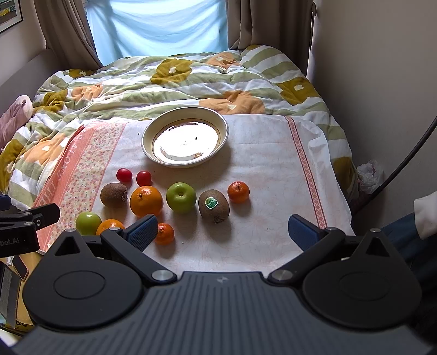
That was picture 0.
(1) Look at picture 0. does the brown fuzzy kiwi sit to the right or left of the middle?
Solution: Left
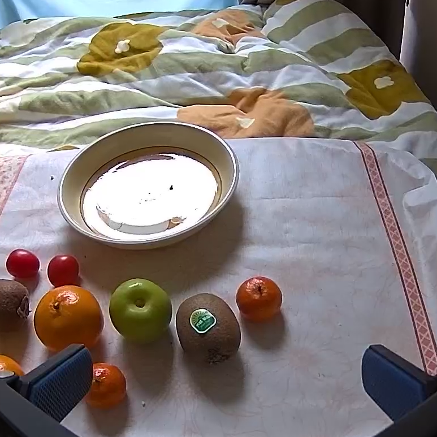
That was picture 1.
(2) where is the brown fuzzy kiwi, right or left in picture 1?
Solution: Left
